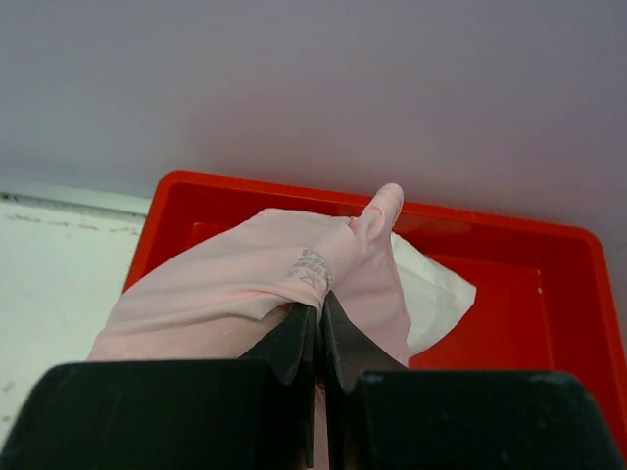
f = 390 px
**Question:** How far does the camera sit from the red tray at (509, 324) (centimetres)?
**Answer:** Looks like 41.0 cm.

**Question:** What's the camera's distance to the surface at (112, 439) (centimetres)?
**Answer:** Somewhere near 3.0 cm.

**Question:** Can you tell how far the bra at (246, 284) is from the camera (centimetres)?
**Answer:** I'd say 13.4 cm.

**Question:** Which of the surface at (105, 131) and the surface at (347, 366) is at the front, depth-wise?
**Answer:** The surface at (347, 366) is closer.

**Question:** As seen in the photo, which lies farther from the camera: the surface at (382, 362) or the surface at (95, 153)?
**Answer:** Probably the surface at (95, 153).

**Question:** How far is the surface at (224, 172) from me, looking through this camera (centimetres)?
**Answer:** Estimated at 39.3 cm.

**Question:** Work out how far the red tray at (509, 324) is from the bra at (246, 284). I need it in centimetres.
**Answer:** Just about 36.6 cm.

